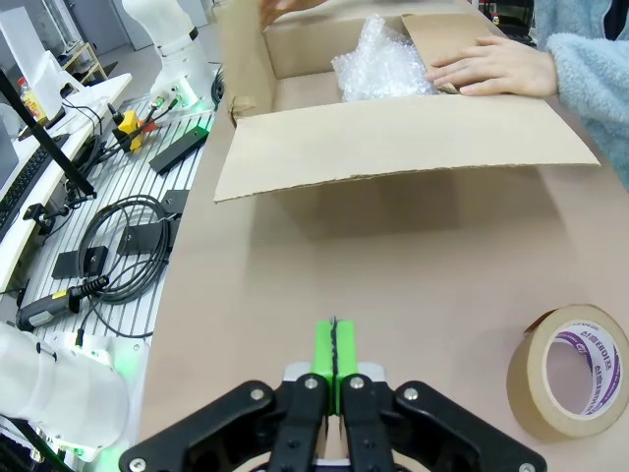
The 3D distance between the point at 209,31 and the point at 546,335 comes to 399.8 cm.
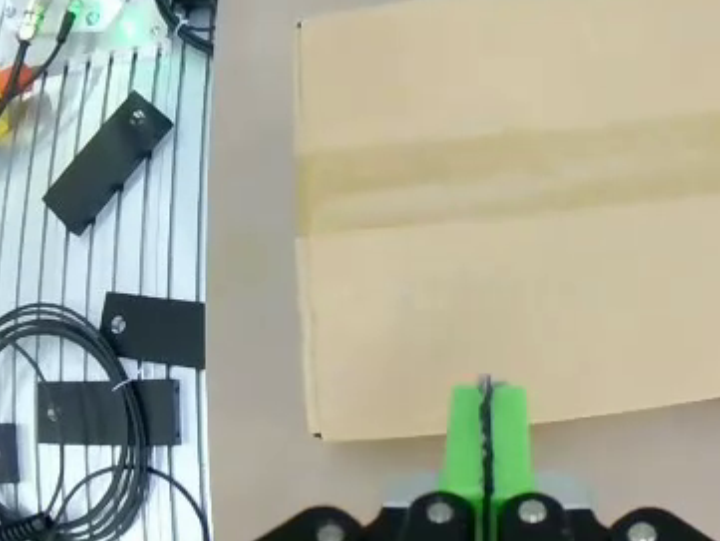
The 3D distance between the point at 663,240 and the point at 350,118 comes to 18.6 cm.
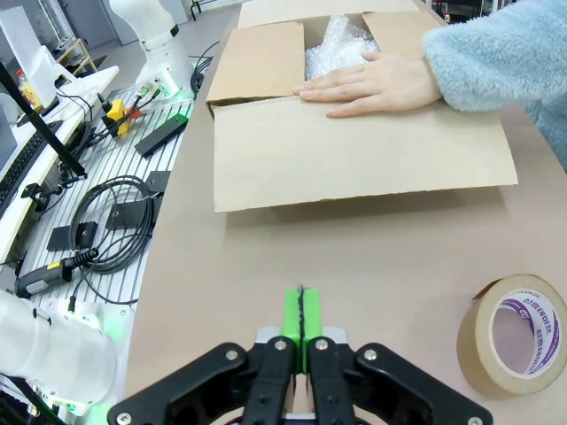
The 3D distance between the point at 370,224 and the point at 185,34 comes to 364.9 cm.
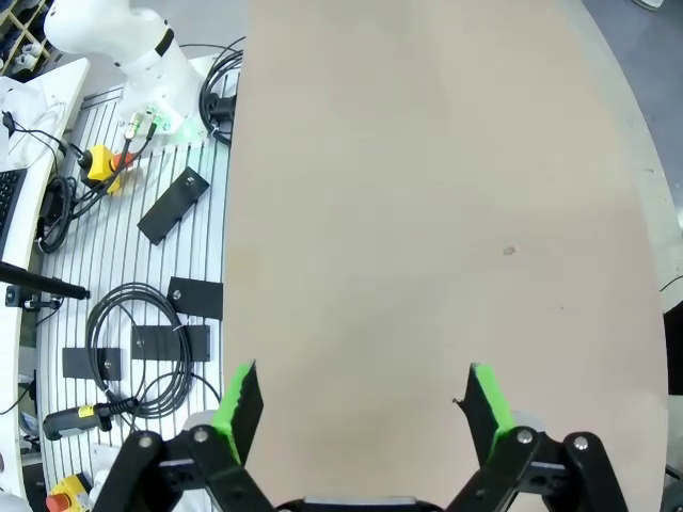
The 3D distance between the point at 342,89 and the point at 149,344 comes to 51.7 cm.
